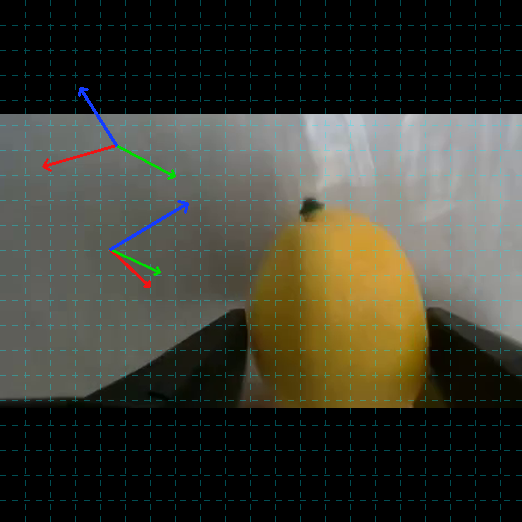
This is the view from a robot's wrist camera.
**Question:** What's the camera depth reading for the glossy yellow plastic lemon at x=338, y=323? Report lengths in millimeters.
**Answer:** Approx. 84 millimeters.

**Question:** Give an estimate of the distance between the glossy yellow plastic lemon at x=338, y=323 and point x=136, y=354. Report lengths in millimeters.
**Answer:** Approx. 100 millimeters.

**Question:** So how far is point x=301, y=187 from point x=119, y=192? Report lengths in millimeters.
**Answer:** Approx. 65 millimeters.

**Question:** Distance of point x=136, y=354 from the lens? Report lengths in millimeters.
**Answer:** Approx. 153 millimeters.

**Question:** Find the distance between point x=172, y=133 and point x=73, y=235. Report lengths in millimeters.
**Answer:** Approx. 51 millimeters.

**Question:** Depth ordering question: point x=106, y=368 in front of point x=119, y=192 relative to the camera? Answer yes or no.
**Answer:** No.

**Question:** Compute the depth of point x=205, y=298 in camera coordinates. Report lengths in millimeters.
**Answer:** Approx. 147 millimeters.

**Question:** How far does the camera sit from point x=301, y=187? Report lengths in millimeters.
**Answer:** Approx. 135 millimeters.

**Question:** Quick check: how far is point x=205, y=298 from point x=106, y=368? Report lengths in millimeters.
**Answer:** Approx. 50 millimeters.

